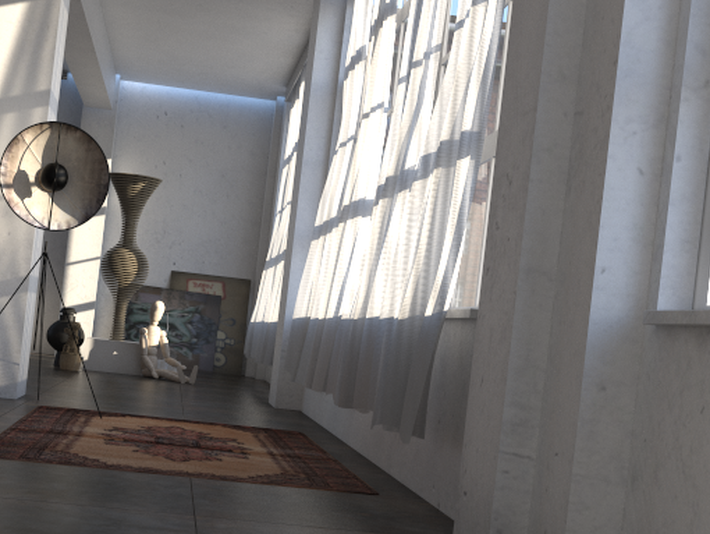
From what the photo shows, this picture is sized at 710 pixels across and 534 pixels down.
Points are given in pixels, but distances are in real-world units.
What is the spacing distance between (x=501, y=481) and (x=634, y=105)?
126cm

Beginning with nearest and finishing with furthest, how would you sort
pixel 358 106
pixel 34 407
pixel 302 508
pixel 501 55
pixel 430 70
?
pixel 302 508 < pixel 501 55 < pixel 430 70 < pixel 34 407 < pixel 358 106

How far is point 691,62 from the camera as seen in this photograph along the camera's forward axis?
367 centimetres

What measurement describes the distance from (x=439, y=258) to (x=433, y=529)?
4.10ft

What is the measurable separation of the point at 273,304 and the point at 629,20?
9625mm

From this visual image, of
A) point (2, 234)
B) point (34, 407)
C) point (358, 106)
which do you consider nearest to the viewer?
point (34, 407)

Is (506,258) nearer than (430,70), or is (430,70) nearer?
(506,258)

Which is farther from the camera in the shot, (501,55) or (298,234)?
(298,234)

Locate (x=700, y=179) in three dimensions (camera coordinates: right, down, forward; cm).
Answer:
(101, -25, 366)

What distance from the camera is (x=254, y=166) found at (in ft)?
58.7

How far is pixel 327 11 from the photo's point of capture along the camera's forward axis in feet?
36.8

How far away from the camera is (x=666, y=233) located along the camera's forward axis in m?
3.64

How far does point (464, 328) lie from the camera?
17.1 feet

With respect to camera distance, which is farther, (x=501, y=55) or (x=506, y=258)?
(x=501, y=55)

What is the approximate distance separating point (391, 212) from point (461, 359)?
1.55 m

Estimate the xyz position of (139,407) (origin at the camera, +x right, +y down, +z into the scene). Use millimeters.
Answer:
(-1614, 1055, 9166)

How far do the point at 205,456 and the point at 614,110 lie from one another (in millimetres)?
3306

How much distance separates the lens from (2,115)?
28.6 ft

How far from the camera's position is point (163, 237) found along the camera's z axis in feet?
58.0

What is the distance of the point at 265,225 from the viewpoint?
1752 cm

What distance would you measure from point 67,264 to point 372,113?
383 inches

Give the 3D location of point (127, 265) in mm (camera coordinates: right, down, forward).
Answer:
(-2644, -14, 14257)

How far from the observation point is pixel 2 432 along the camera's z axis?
6.32 m
